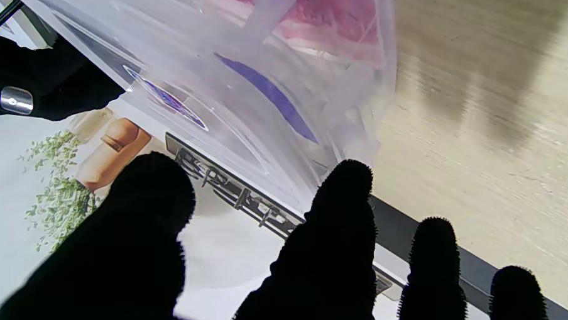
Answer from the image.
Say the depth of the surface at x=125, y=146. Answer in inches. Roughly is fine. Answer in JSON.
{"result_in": 29}
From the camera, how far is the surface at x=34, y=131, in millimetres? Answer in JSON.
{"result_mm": 824}
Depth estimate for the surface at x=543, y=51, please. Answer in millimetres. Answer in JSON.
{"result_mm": 123}
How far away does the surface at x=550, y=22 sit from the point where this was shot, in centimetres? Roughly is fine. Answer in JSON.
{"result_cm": 11}
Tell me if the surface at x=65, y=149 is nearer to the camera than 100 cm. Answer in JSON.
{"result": true}
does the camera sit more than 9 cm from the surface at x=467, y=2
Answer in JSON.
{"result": true}
